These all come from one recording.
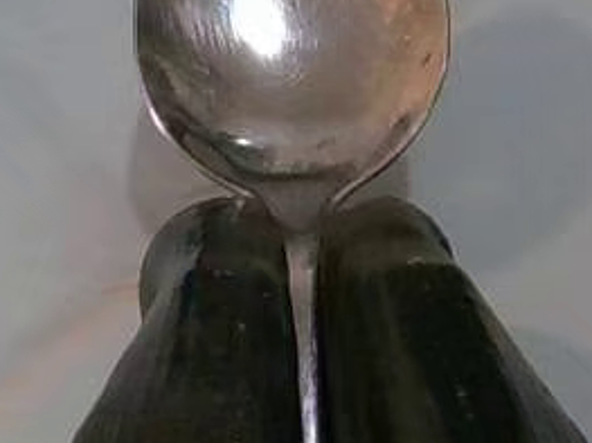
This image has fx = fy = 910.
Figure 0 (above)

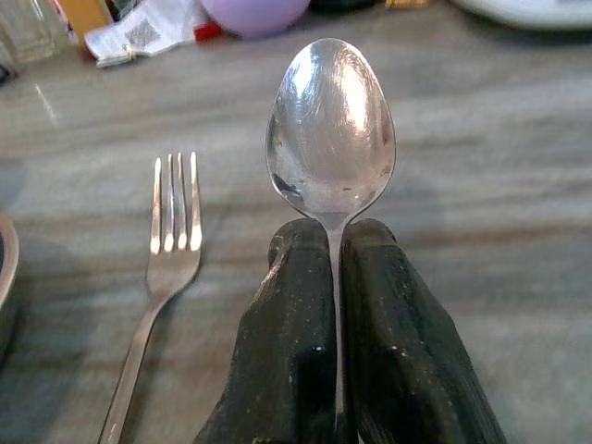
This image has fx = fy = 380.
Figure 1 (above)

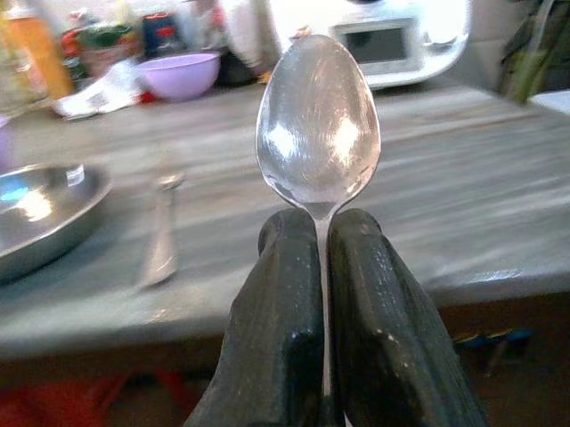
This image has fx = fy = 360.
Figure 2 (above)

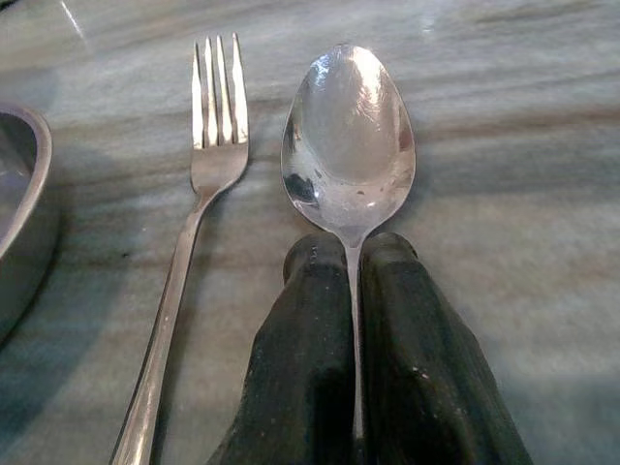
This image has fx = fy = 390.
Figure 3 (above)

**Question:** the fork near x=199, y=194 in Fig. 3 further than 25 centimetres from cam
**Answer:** no

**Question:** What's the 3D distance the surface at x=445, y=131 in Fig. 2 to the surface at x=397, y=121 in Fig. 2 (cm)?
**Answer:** 6 centimetres

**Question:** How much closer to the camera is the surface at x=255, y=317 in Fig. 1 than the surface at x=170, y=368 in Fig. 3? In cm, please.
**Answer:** 3 centimetres

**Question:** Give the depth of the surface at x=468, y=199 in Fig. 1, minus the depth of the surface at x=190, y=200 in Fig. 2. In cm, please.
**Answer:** -15 centimetres

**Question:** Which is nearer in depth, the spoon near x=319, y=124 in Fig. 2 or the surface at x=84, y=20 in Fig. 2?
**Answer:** the spoon near x=319, y=124 in Fig. 2

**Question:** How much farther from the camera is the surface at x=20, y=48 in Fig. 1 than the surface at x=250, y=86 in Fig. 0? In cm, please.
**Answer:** 40 centimetres

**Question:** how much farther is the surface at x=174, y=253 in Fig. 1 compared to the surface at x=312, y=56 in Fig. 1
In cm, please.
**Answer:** 3 centimetres

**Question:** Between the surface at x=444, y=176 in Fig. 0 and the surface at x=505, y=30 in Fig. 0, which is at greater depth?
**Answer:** the surface at x=505, y=30 in Fig. 0

